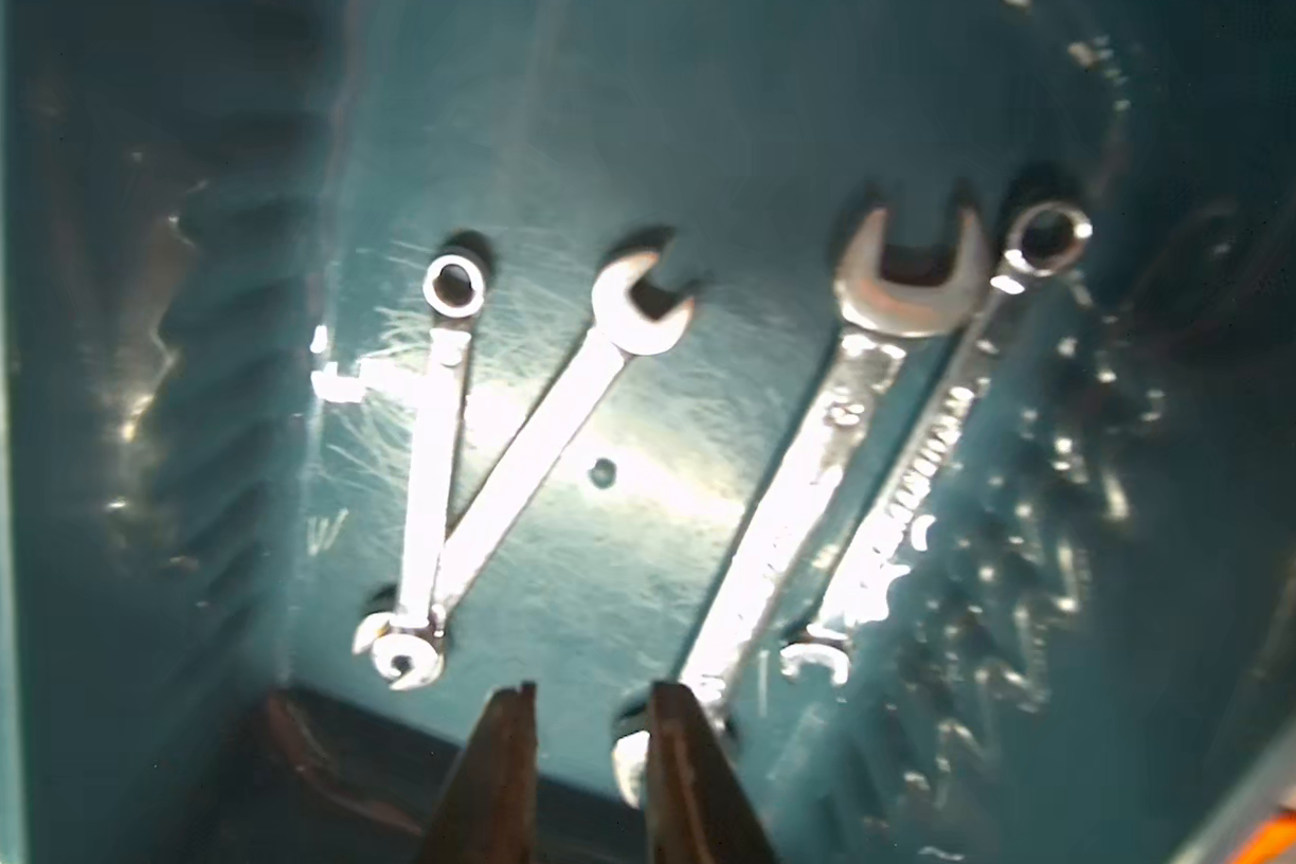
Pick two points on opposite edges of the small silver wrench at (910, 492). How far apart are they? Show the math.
Real span ≈ 10.3 cm
Opposite edges: (817, 665), (1067, 202)
Span in the image = √((1067 - 817)² + (665 - 202)²) = 526 px
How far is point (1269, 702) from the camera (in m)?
0.082
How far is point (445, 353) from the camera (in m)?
0.149
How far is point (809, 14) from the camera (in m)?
0.122
